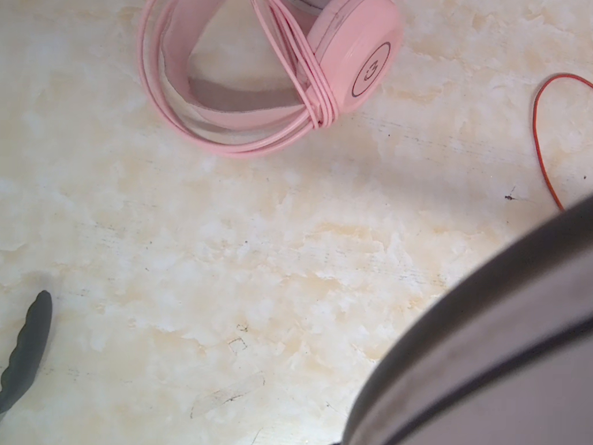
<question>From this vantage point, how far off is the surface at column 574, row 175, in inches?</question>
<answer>15.2</answer>
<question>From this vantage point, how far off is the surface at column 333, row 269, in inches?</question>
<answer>14.7</answer>
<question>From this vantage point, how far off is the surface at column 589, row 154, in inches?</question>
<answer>15.3</answer>
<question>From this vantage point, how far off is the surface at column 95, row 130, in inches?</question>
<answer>15.4</answer>
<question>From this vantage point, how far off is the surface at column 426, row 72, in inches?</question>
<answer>15.8</answer>
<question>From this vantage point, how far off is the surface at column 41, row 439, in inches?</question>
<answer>13.9</answer>
